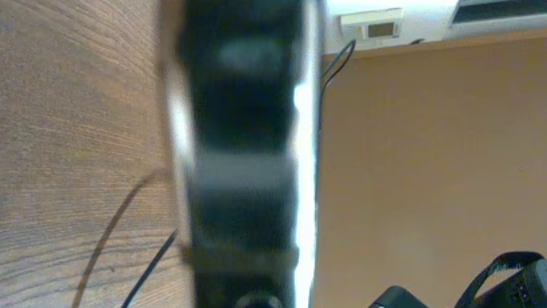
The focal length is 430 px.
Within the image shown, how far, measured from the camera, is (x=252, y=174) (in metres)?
0.052

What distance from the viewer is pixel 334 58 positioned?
1.056 metres

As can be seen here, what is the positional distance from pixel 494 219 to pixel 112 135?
865mm

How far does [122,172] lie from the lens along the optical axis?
1.104 feet

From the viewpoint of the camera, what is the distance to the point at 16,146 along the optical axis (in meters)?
0.237

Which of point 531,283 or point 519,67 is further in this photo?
point 519,67

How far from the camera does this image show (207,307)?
0.188 feet

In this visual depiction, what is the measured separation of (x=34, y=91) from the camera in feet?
0.830

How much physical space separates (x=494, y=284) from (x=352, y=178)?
0.768 metres

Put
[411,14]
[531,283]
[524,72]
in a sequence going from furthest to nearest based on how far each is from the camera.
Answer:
[524,72] > [411,14] > [531,283]

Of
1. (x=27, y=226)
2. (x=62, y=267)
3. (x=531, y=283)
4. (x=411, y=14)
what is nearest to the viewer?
(x=531, y=283)

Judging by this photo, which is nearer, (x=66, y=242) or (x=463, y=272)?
(x=66, y=242)

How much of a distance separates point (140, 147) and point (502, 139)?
0.853 meters

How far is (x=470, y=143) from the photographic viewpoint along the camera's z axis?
38.12 inches

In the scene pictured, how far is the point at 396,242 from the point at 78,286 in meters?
0.811

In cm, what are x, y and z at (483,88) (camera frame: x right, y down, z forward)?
(47.5, -14.8, 98.1)

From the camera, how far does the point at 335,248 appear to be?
3.276 ft

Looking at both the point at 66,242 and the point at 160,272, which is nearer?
the point at 66,242

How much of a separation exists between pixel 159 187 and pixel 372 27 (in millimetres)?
694

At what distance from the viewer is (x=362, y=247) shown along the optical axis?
3.232ft

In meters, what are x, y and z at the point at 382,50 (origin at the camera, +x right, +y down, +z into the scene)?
(0.261, -0.250, 1.047)

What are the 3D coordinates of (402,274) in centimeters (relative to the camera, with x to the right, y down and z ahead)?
(28.5, 26.6, 95.6)

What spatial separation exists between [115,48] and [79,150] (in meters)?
0.096
